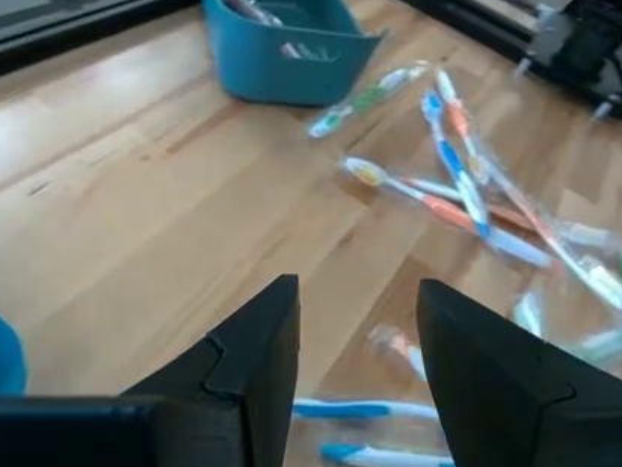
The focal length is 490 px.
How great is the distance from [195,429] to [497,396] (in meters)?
0.045

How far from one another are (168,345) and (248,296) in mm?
55

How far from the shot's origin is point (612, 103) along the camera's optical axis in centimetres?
57.3

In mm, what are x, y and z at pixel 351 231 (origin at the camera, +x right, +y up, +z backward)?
(29, 1, -352)

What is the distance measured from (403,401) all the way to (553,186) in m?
0.287

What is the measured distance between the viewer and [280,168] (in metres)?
0.375

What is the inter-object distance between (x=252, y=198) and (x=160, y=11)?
24.4 centimetres

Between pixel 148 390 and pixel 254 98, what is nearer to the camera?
pixel 148 390

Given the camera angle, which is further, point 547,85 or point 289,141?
point 547,85

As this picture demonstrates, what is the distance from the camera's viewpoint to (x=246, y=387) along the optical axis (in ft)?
0.200

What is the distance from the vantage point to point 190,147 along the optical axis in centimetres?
36.4

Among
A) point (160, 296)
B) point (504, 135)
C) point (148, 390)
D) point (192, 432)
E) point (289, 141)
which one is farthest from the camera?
point (504, 135)

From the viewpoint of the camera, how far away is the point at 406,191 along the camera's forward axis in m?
0.394

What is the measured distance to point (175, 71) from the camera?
16.44 inches

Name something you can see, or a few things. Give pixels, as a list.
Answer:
- grey-blue bin [283,21]

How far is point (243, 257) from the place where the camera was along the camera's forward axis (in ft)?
1.028

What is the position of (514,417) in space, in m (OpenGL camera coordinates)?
(0.027, -0.024, -0.065)

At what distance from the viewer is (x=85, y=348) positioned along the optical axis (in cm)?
25.1
